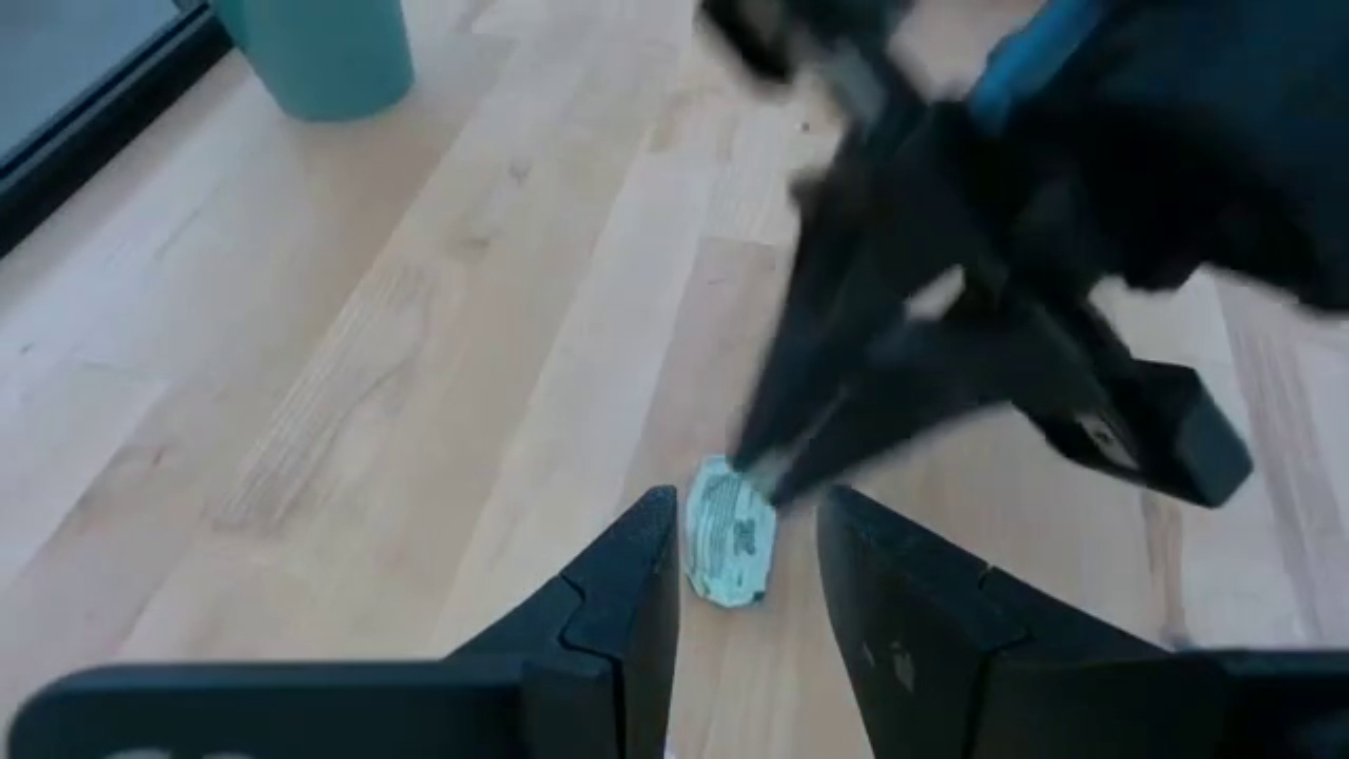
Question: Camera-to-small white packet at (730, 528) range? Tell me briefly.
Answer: Its depth is about 22cm.

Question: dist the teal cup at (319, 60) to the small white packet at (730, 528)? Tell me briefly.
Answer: Estimated: 29cm.

